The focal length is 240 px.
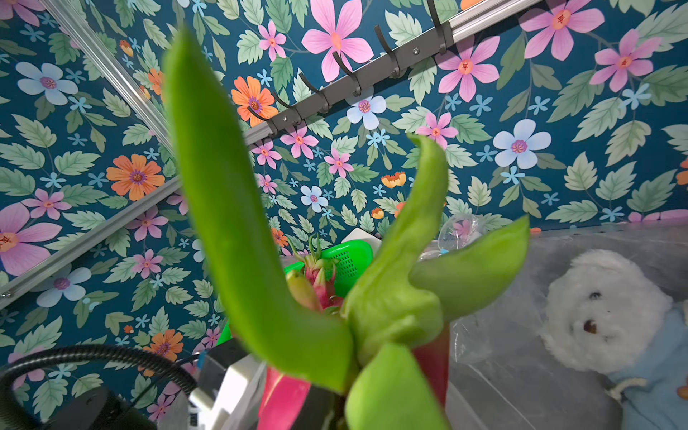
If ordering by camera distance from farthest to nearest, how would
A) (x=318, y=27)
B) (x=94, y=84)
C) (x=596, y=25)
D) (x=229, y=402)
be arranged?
(x=94, y=84) > (x=318, y=27) > (x=596, y=25) > (x=229, y=402)

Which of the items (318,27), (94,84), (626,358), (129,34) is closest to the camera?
(626,358)

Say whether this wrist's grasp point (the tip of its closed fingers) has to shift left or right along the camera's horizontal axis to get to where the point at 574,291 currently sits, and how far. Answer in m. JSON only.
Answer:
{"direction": "right", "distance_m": 0.276}

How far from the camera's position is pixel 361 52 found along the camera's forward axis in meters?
0.425

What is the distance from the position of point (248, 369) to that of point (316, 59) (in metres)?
0.490

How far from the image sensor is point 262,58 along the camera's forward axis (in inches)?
19.10

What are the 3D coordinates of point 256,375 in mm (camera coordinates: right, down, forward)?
(-34, 54, 84)

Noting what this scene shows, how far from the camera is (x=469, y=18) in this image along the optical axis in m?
0.326

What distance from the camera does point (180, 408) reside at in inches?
22.71

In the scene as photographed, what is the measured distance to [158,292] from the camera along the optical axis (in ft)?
2.164

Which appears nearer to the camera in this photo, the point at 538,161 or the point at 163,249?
the point at 538,161

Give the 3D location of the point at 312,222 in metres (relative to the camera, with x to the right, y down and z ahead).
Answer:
(-0.131, 0.038, 0.749)

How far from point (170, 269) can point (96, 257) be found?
15.5 cm

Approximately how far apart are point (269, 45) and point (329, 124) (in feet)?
0.583

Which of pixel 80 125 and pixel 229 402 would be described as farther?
pixel 80 125

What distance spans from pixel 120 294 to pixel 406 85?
0.806 metres

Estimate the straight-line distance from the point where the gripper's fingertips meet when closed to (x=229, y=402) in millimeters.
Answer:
45

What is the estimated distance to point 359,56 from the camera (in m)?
0.431

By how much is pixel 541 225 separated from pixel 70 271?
1018 millimetres

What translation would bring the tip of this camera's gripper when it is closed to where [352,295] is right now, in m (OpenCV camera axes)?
(-0.001, -0.024, -0.014)

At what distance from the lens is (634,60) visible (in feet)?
1.027

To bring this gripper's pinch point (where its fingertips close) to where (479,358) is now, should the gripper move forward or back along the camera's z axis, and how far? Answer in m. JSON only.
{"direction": "forward", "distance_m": 0.281}

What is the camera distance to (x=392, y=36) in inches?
15.63

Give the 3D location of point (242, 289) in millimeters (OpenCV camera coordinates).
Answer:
(-25, 17, 54)

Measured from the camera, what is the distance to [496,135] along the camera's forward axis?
1.419 ft

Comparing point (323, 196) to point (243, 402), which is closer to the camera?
point (243, 402)

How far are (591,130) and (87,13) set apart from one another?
1.047 metres
